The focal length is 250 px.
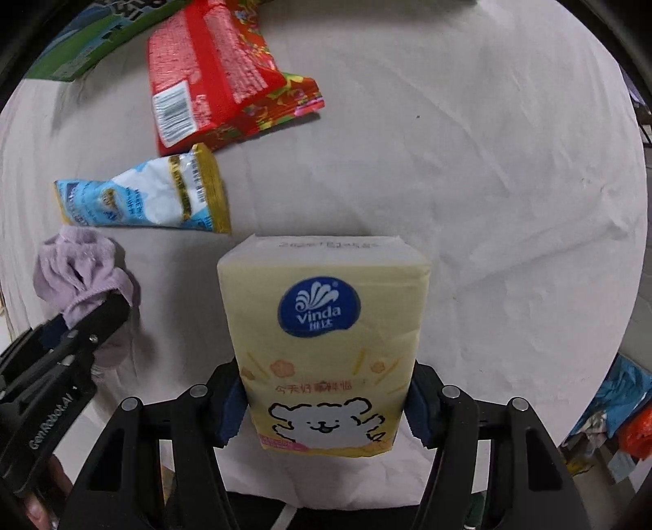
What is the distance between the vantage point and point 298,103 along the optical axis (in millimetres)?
86

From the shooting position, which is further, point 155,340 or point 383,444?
point 155,340

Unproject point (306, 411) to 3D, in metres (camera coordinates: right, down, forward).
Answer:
(-0.007, 0.050, 0.083)

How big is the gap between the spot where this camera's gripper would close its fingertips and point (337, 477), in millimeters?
123

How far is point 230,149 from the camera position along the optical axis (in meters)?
0.095

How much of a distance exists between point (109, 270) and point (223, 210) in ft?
0.286

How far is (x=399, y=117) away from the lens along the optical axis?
0.277 ft

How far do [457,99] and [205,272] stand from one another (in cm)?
14.1

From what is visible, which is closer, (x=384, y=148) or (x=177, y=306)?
(x=384, y=148)

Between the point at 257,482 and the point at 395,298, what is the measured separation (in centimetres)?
21.9

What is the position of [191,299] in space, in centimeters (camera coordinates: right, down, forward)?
(-6.9, 1.2, 11.6)

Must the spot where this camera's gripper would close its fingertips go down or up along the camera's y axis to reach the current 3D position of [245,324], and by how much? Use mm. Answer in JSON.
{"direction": "up", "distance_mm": 22}

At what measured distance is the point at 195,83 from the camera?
7.7 centimetres

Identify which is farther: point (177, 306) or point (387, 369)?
point (177, 306)

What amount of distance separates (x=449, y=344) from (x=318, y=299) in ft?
0.267

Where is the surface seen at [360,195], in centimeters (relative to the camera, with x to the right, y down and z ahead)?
(1.4, -3.1, 9.6)

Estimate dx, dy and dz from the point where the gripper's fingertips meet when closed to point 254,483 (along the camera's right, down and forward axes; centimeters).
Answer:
(-6.6, 15.4, 3.4)

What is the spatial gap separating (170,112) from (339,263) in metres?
0.105

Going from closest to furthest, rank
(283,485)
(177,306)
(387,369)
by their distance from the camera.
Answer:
(387,369), (177,306), (283,485)

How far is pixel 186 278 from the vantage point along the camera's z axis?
113 millimetres

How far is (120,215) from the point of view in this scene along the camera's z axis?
101 mm

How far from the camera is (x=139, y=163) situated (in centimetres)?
9.8

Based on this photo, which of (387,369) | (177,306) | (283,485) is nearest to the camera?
(387,369)

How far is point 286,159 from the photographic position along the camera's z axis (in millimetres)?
94

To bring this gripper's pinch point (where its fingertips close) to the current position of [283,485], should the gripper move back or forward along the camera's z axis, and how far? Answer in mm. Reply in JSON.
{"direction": "forward", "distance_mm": 34}

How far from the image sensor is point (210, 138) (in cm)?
9.2

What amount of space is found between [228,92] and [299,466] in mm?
232
